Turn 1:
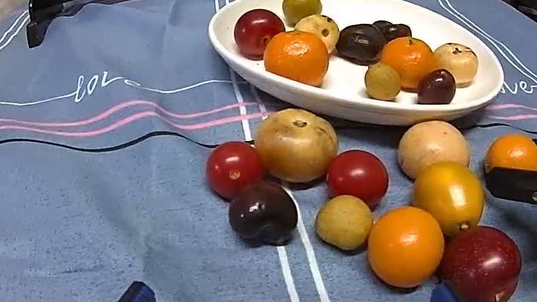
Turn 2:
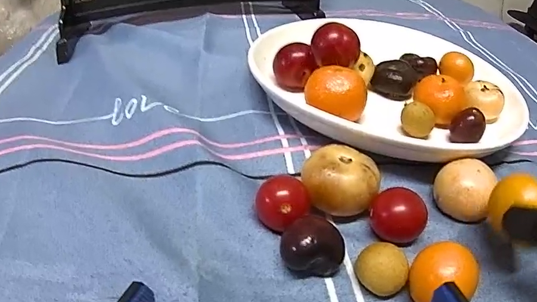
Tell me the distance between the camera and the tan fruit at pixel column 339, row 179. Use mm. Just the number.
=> 197
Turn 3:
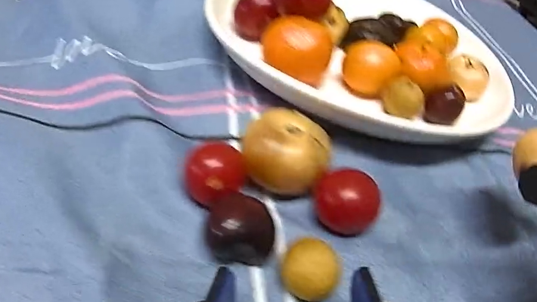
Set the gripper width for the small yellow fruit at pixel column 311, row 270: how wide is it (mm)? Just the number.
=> 26
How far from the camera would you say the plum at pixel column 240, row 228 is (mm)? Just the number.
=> 145
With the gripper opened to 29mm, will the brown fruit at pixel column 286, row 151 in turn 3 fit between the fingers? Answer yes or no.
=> No
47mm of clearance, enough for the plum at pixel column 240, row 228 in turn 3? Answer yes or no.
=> Yes
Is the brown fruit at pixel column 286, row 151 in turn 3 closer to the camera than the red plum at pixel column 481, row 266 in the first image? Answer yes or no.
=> No
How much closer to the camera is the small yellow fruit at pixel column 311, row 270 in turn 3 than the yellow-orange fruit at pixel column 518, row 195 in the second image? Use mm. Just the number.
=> 22
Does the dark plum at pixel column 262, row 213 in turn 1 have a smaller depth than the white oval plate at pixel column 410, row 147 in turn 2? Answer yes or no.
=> Yes
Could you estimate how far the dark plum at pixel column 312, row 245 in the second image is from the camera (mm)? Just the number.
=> 170
